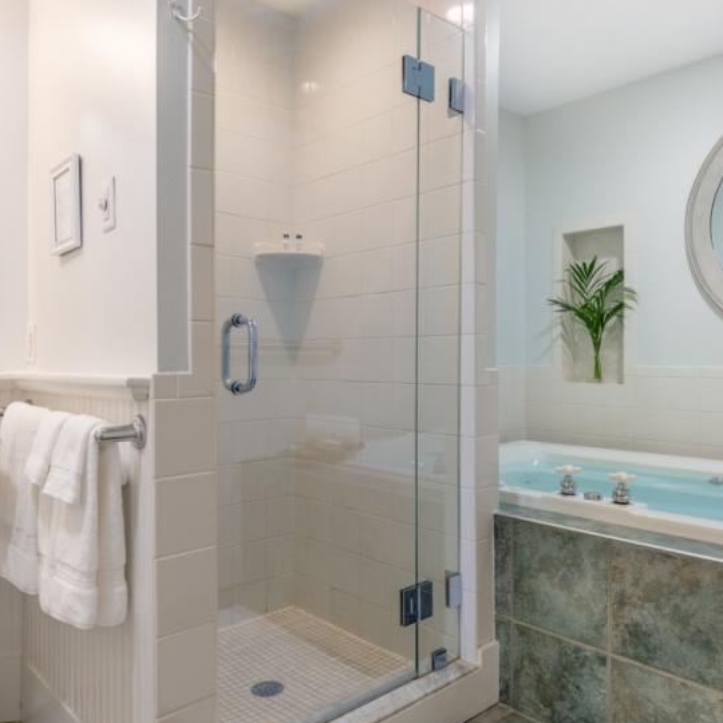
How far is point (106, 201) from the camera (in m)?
1.545
